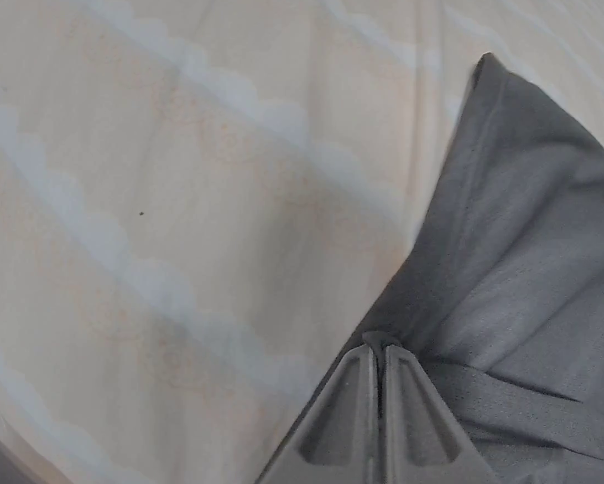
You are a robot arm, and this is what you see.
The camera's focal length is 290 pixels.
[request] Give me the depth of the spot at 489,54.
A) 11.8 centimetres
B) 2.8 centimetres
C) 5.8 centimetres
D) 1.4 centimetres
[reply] A
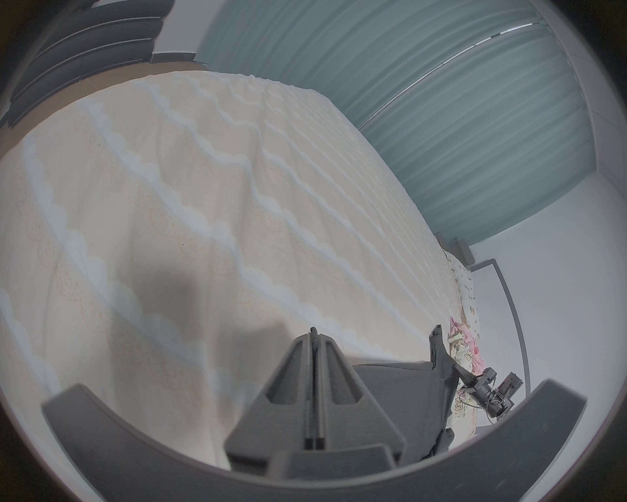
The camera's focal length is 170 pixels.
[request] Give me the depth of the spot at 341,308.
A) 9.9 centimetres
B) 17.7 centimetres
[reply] B
